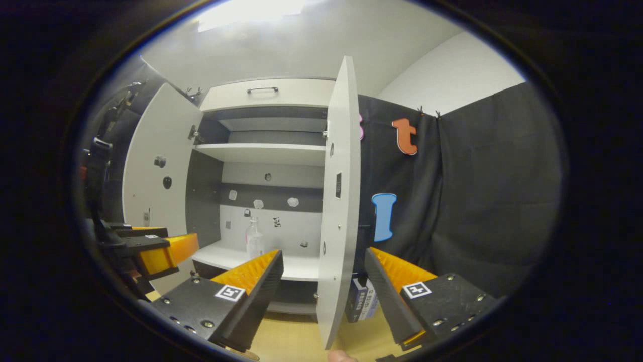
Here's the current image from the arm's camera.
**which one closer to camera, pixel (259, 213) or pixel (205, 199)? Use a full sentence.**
Comparing pixel (259, 213) with pixel (205, 199), the nearer to the camera is pixel (205, 199).

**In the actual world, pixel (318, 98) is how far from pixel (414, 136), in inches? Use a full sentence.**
As the crow flies, pixel (318, 98) to pixel (414, 136) is 27.3 inches.

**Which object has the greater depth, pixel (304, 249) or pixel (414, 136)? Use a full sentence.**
Of pixel (304, 249) and pixel (414, 136), the one sitting further away is pixel (414, 136).

